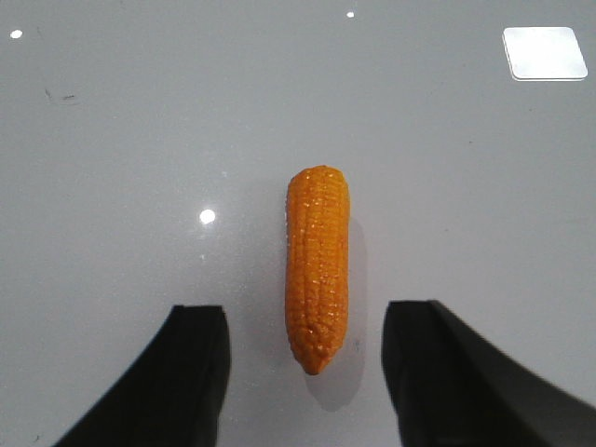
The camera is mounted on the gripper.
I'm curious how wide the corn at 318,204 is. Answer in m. 0.037
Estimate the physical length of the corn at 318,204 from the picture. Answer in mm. 134
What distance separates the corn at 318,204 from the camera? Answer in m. 0.296
